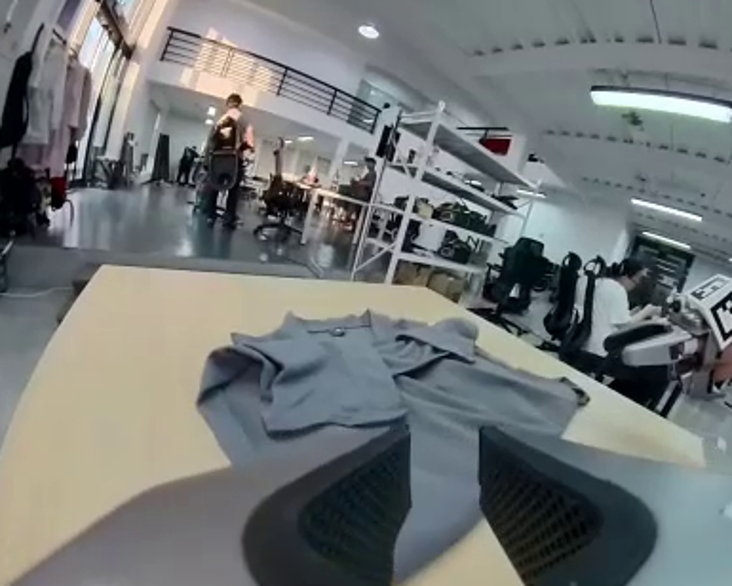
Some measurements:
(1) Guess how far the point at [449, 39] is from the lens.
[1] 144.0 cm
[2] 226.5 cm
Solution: 2
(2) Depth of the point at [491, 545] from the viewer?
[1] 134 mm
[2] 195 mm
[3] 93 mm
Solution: 2
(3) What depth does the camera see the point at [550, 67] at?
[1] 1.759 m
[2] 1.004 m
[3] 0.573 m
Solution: 1
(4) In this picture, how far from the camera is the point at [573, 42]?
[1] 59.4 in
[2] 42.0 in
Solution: 1
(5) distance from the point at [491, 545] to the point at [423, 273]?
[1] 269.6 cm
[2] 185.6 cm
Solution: 1
